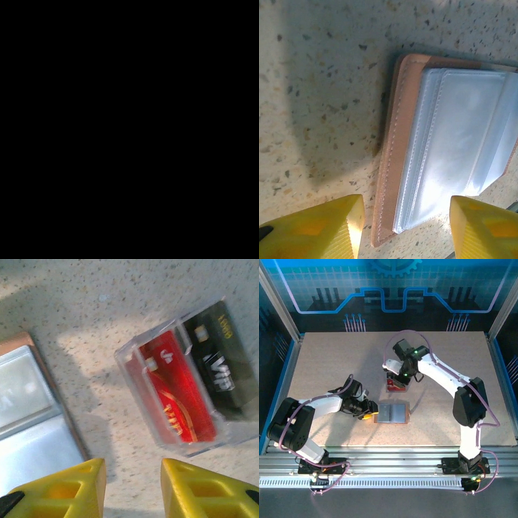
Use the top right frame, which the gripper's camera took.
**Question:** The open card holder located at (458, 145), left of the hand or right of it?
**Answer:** Right.

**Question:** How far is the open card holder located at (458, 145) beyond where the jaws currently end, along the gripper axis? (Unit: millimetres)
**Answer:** Around 35 millimetres.

